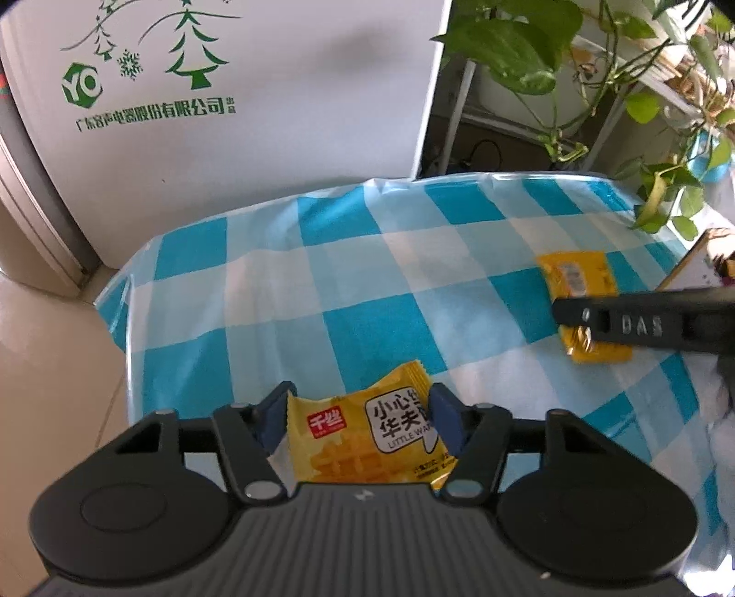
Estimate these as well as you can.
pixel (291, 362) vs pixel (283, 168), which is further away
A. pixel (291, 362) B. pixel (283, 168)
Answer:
B. pixel (283, 168)
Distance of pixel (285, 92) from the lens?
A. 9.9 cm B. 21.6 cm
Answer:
B. 21.6 cm
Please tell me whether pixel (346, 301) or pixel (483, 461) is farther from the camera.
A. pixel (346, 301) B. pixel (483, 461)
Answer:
A. pixel (346, 301)
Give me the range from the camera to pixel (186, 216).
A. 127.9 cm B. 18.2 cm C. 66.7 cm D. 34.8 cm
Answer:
D. 34.8 cm
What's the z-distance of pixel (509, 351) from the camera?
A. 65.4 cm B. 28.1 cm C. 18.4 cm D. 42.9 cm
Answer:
C. 18.4 cm
